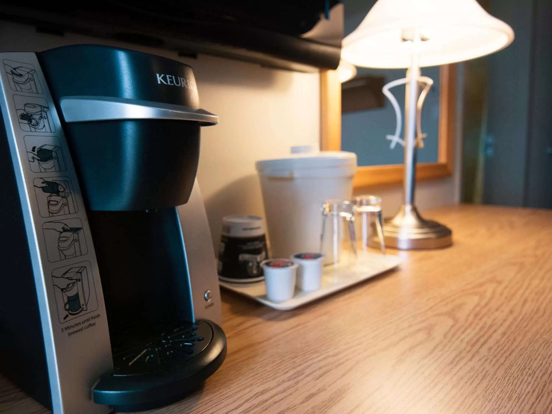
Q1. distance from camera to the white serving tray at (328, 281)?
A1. 79.1cm.

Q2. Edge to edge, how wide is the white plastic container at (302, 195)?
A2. 15.6cm.

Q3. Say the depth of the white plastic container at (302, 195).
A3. 82.7cm.

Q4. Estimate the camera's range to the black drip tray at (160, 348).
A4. 55.0cm.

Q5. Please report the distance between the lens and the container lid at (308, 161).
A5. 81.0cm.

